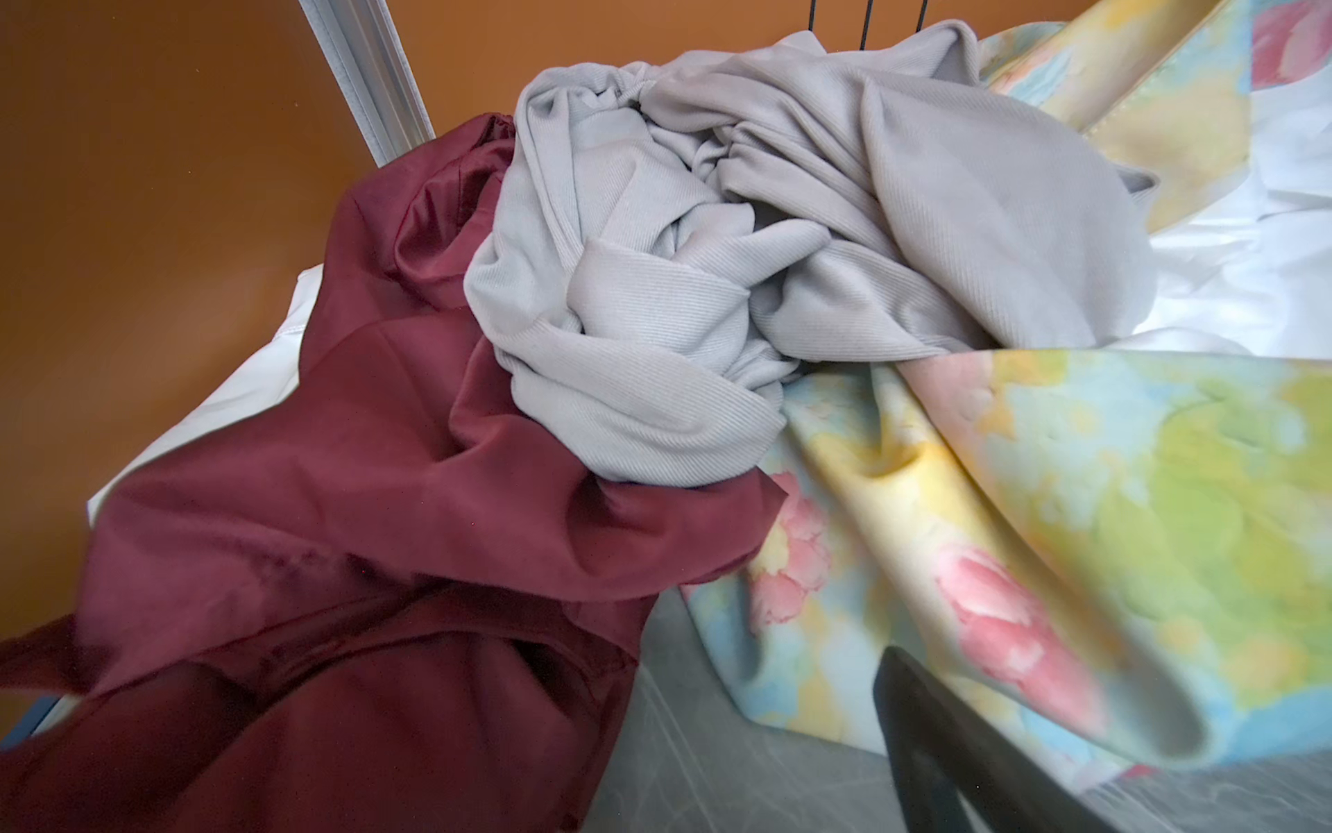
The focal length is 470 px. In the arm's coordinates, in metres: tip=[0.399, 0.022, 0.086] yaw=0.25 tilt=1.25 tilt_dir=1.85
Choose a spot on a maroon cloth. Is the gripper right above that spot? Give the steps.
Maroon cloth: pixel (437, 686)
Going straight down, the gripper lands at: (669, 757)
Gap right in the image ≈ -0.046 m
Gap up in the image ≈ 0.001 m
Image right, in the arm's axes = (cos(yaw), sin(yaw)) = (cos(0.25), sin(0.25)) = (0.969, 0.247)
Image up, in the arm's axes = (-sin(yaw), cos(yaw)) = (-0.247, 0.969)
Move = gap right × image right + gap up × image up = -0.046 × (0.969, 0.247) + 0.001 × (-0.247, 0.969) = (-0.045, -0.010) m
Goal = tip + move = (0.399, 0.022) + (-0.045, -0.010) = (0.354, 0.012) m
Distance to move = √((-0.045)² + (-0.010)²) = 0.046 m
Lined up (within 0.02 m)? 0.046 ≥ 0.02, so no
